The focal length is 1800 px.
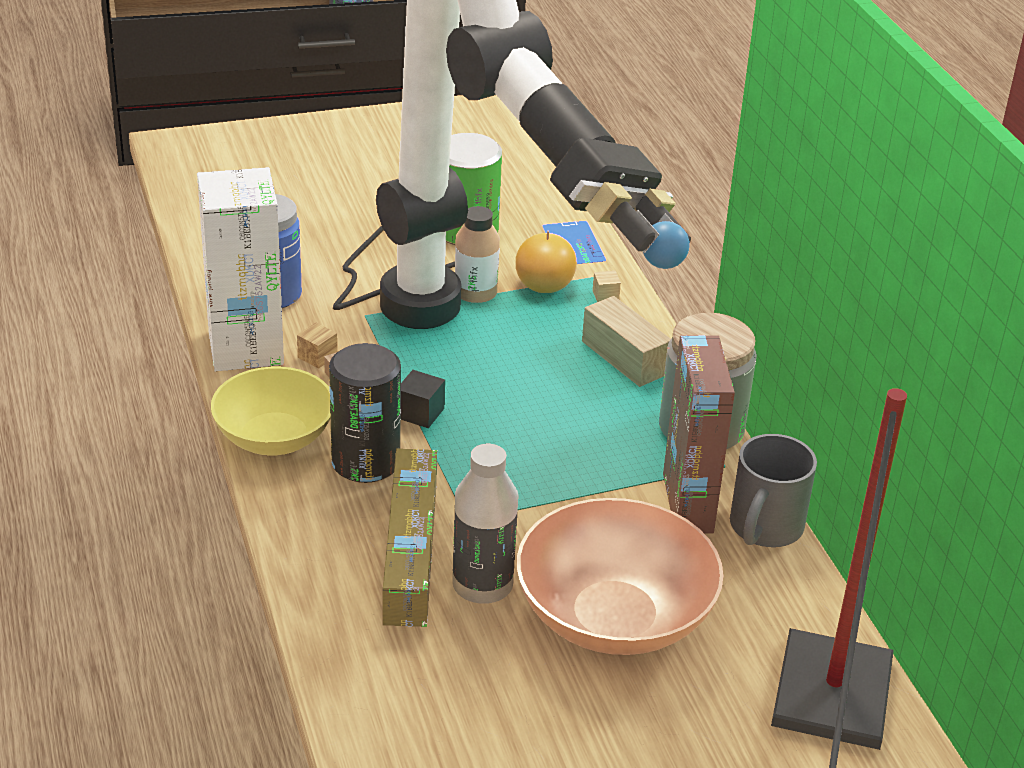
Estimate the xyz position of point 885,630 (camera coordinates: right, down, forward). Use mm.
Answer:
(479, 316, 2308)

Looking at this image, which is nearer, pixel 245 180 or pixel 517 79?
pixel 517 79

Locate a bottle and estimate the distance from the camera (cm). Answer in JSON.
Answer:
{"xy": [477, 256], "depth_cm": 191.7}

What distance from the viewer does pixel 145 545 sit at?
262.4 cm

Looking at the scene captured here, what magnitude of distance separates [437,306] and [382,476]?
0.837ft

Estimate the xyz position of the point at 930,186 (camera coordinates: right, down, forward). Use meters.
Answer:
(0.471, -0.222, 2.028)

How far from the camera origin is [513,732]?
1470mm

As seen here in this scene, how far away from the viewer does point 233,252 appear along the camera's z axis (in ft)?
5.76

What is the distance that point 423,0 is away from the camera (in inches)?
66.23

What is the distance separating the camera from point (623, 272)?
2.02m

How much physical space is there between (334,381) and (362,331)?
10.29 inches

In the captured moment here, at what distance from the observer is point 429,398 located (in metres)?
1.76

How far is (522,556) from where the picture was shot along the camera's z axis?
1.56 meters

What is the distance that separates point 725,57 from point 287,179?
1996 mm

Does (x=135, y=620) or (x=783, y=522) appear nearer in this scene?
(x=783, y=522)

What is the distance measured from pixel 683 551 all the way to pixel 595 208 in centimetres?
32.5

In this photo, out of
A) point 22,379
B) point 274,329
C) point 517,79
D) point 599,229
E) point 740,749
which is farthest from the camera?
point 22,379

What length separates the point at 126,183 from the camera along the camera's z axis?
341.7 cm
